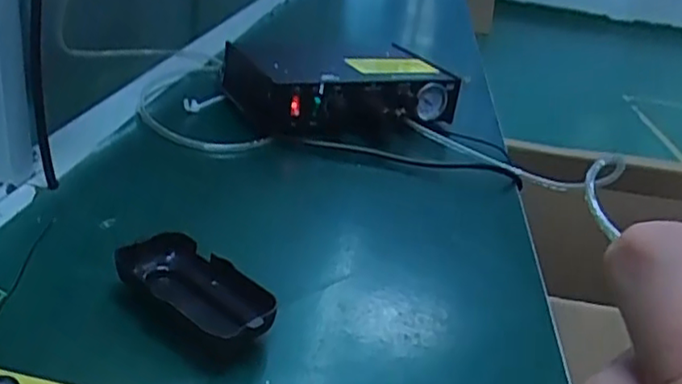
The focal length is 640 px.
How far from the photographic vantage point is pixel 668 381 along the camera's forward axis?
0.10 metres

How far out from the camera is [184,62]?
0.90m

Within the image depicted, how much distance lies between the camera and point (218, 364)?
36.9 centimetres

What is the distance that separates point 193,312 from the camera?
1.346 ft

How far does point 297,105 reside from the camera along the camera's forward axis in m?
0.69

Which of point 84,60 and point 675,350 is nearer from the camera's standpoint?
point 675,350

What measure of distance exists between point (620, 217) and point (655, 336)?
102.1cm

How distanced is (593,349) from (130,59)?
660mm

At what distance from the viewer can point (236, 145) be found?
2.111 ft

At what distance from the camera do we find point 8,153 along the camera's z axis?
0.50 m

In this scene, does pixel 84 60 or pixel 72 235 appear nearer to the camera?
pixel 72 235

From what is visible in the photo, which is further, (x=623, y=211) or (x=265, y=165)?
(x=623, y=211)

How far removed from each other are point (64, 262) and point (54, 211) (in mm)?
76

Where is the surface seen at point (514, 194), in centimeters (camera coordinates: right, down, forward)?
(18.1, 0.2, 67.0)

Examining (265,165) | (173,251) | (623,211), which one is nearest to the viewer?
(173,251)

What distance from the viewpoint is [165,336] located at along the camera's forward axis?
382mm

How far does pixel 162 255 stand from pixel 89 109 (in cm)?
48.3

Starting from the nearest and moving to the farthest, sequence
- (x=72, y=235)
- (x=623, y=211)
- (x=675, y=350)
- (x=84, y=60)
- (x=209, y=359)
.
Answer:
(x=675, y=350), (x=209, y=359), (x=72, y=235), (x=84, y=60), (x=623, y=211)

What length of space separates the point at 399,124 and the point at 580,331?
296mm

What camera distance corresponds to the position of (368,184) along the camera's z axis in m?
0.66

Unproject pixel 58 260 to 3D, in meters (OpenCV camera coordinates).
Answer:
(-0.194, 0.047, 0.443)

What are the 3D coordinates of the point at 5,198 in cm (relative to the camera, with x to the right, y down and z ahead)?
(-26.0, 0.5, 49.9)
